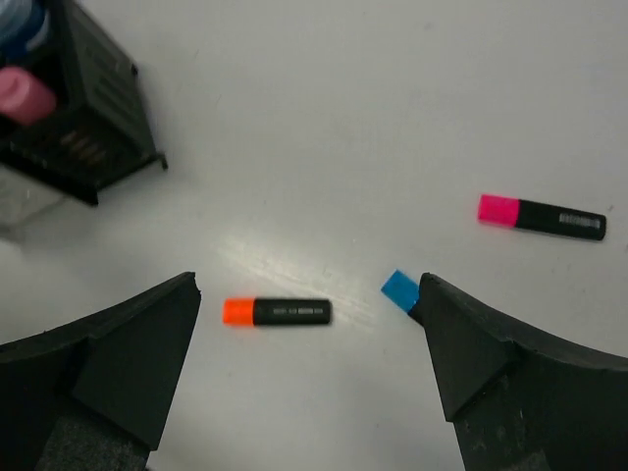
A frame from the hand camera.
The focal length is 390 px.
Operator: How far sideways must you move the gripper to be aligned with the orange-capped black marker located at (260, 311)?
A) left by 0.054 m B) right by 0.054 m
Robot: A
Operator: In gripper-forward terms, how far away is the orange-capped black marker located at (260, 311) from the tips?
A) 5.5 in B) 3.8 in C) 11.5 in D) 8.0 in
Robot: B
